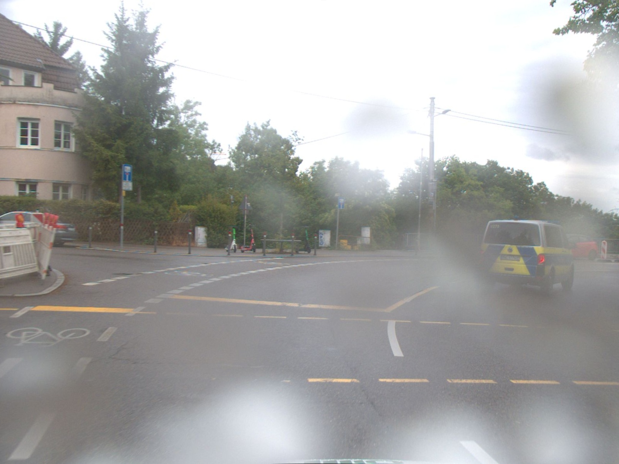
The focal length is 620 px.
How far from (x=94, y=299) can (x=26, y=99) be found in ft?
81.6

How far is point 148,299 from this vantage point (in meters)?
11.8

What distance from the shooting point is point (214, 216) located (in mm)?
34035

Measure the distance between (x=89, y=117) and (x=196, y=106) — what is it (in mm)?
23453

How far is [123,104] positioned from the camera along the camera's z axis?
33.2m

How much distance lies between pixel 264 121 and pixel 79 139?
27.0m

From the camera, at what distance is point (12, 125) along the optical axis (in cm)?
3256

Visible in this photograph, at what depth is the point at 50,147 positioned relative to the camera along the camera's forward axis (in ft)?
108

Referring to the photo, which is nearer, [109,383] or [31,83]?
[109,383]

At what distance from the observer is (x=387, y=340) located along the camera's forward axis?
8.81 meters

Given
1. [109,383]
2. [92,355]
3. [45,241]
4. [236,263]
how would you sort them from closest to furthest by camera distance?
[109,383], [92,355], [45,241], [236,263]

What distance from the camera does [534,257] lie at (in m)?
16.2

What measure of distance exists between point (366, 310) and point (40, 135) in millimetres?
26682

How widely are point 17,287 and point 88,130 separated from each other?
21.7 m

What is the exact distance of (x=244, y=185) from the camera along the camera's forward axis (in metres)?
51.8

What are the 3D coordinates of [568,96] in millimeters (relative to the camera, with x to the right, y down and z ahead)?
(7326, -3647, 17554)

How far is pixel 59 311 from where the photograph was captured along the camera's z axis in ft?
33.1

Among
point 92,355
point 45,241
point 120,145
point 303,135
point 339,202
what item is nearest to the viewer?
point 92,355

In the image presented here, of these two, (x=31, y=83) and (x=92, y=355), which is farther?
(x=31, y=83)

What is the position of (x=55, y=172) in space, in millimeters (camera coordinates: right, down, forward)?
(-13416, -2995, 33206)

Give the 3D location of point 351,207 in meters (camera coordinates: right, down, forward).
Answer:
(2.58, -1.46, 38.47)

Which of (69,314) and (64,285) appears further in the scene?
(64,285)

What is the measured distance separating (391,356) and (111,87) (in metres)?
29.3
